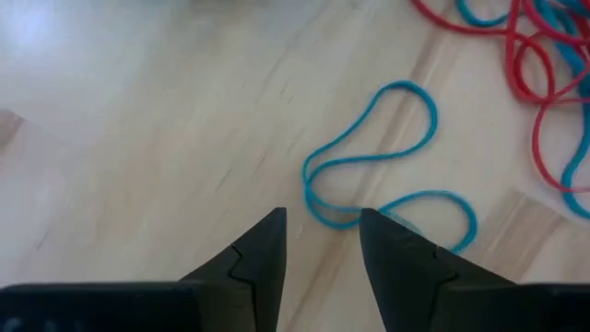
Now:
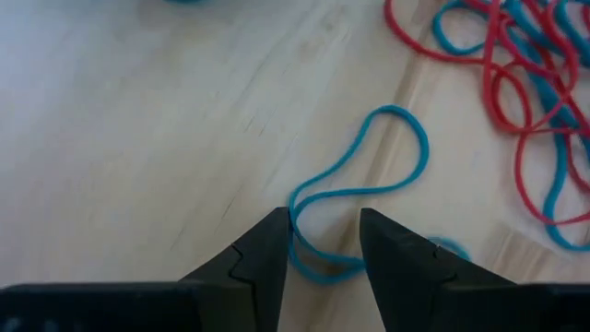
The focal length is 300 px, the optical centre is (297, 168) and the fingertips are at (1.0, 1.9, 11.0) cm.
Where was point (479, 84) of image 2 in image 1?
[502, 54]
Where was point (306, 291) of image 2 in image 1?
[319, 236]
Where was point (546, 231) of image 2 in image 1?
[561, 198]
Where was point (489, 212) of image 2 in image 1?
[502, 177]
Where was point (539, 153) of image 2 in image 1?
[561, 124]
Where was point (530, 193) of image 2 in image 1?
[547, 162]
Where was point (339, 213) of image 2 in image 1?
[351, 175]
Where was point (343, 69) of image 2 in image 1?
[364, 47]
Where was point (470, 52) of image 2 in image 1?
[495, 23]
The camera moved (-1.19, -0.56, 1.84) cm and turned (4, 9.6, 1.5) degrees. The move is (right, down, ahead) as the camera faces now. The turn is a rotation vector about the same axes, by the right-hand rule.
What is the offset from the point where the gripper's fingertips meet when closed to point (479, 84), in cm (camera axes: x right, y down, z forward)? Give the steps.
In image 1: (502, 54)
Lens distortion: small
Corrected for the turn = (502, 54) rotated by (-4, -9.6, -1.5) degrees = (429, 82)
Shift in x = 429 - 479 = -50 px
Pixels from centre = 429 - 297 = 132 px
Depth = (focal length * move right - pixels from centre * move ahead) / shift = (300 * (-1.19) - 132 * 1.84) / (-50) = (-357 - 242.88) / (-50) = -599.88 / (-50) = 12.0 cm
Right of the camera = (x - centre x) * depth / focal length = (479 - 297) * 12.0 / 300 = 7.3 cm
Down from the camera = (y - centre y) * depth / focal length = (84 - 168) * 12.0 / 300 = -3.4 cm
From the fingertips = (right, down, depth) - fingertips = (7.3, -3.4, 12.0) - (1.0, 1.9, 11.0) = (6.3, -5.3, 1.0) cm
Would the fingertips close on that exact spot? no
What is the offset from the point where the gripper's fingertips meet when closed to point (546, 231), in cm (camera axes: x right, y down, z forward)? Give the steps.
In image 1: (561, 198)
Lens distortion: small
Corrected for the turn = (561, 198) rotated by (-4, -9.6, -1.5) degrees = (485, 209)
Shift in x = 485 - 546 = -61 px
Pixels from centre = 485 - 297 = 188 px
Depth = (focal length * move right - pixels from centre * move ahead) / shift = (300 * (-1.19) - 188 * 1.84) / (-61) = (-357 - 345.92) / (-61) = -702.92 / (-61) = 11.5 cm
Right of the camera ≈ 9.7 cm
Down from the camera ≈ 2.5 cm
From the fingertips = (right, down, depth) - fingertips = (9.7, 2.5, 11.5) - (1.0, 1.9, 11.0) = (8.7, 0.6, 0.5) cm
Would the fingertips close on that exact spot? no
